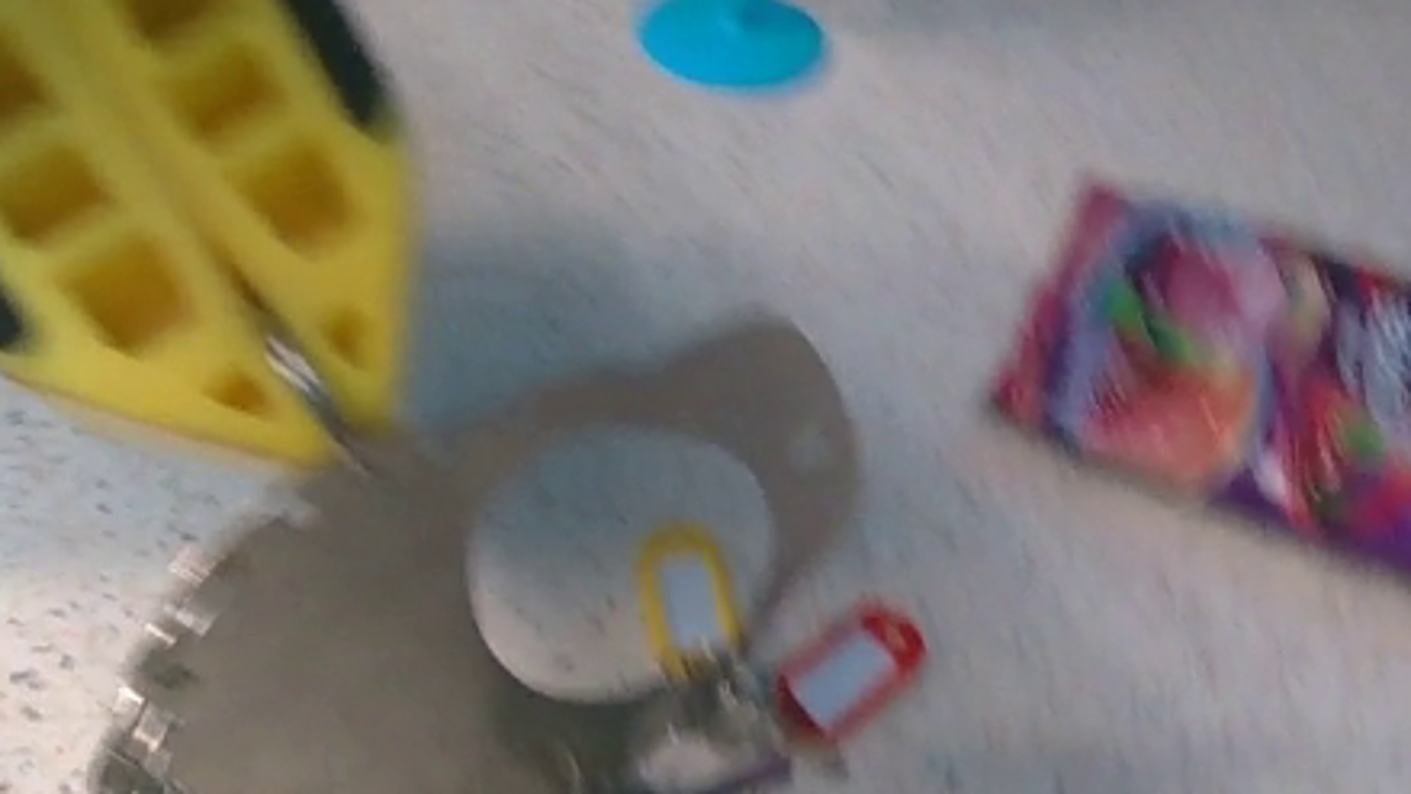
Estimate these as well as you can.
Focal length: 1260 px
The yellow key tag has a width of 23 mm.
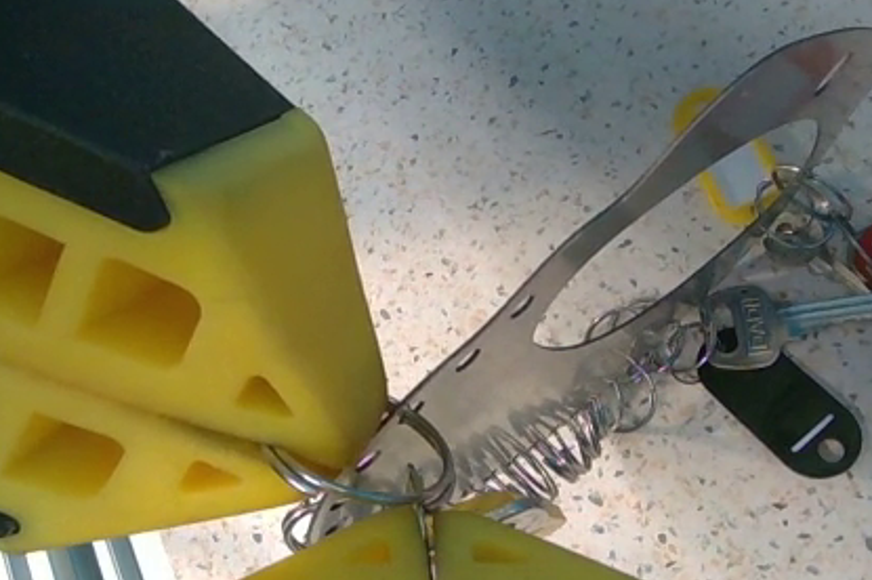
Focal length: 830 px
The black tag at [780, 402] has a width of 22 mm.
